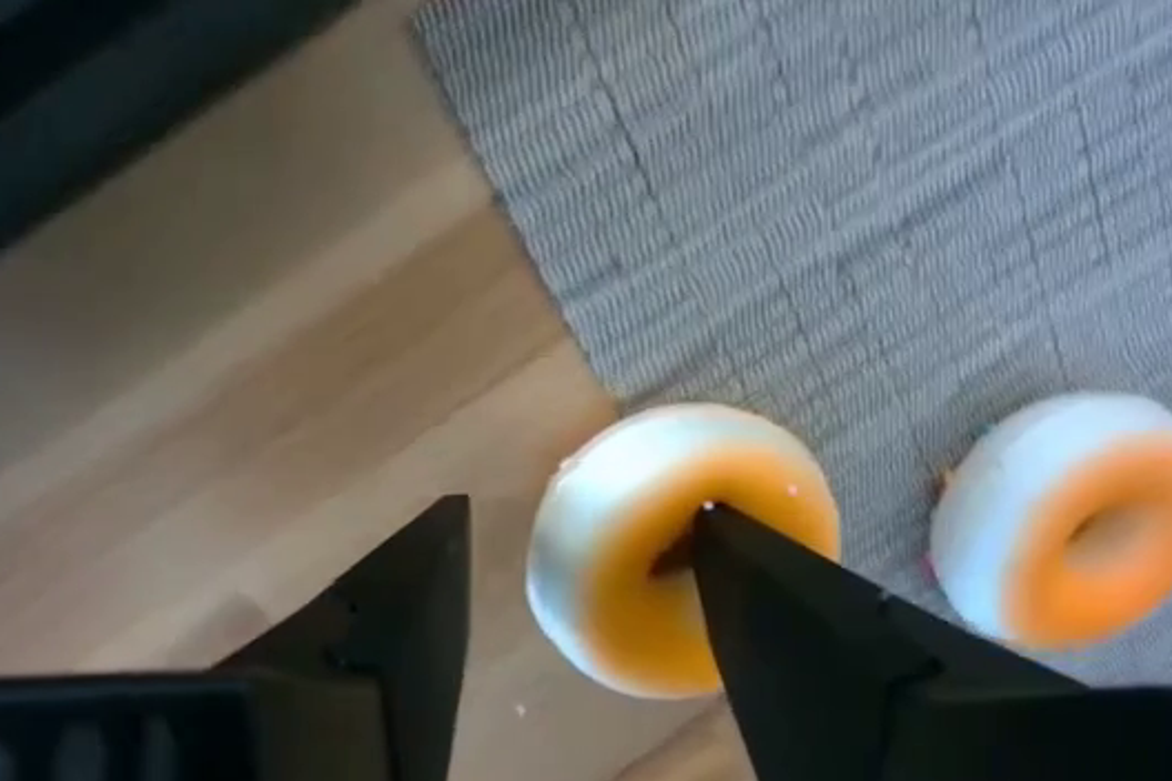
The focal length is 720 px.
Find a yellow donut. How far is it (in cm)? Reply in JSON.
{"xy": [1077, 511], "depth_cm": 12.5}
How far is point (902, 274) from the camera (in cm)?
12.7
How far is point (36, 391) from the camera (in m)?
0.108
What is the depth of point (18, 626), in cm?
11.8
